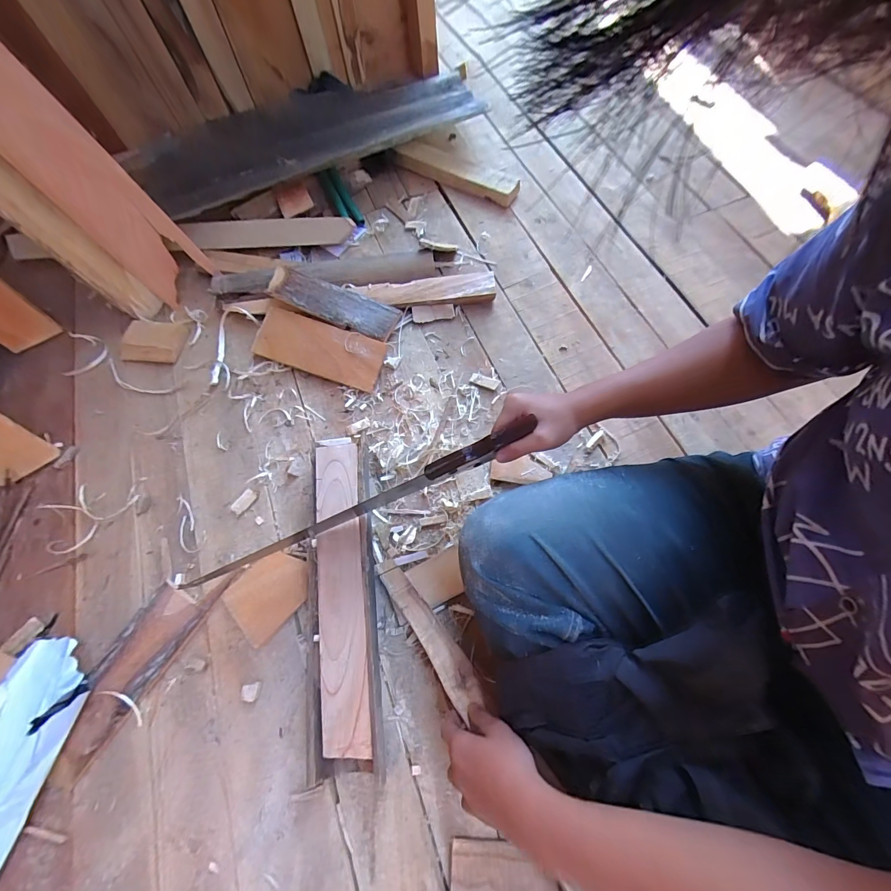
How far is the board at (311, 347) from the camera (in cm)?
68.4
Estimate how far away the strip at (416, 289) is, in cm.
72.4
